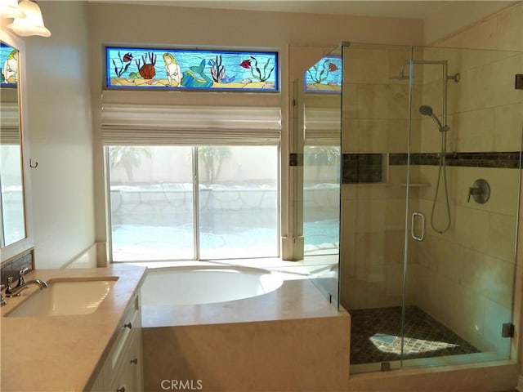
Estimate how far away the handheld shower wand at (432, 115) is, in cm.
299.0
